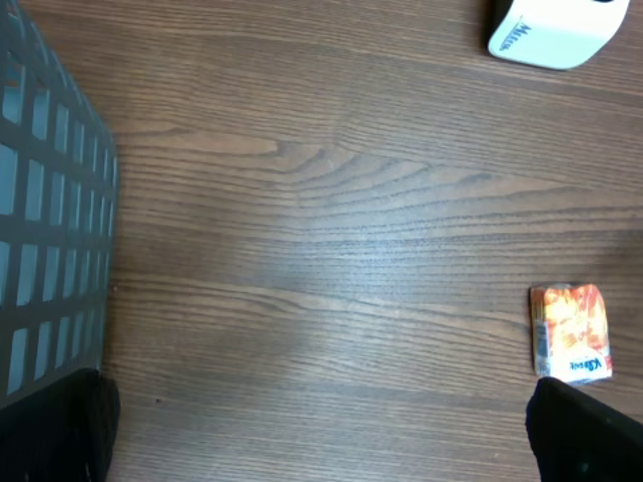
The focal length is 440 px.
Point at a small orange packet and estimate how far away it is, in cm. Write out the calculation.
Position in the image: (568, 309)
Opposite edges: (534, 336), (607, 331)
Size in the image = √((607 − 534)² + (336 − 331)²) = 73 px
True size ≈ 5.8 cm
Depth = focal length × true size ÷ size in the image = 440 × 5.8 ÷ 73 = 35.0 cm
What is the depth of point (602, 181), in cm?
38.9
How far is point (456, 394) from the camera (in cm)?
36.5
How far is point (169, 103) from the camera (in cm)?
35.9
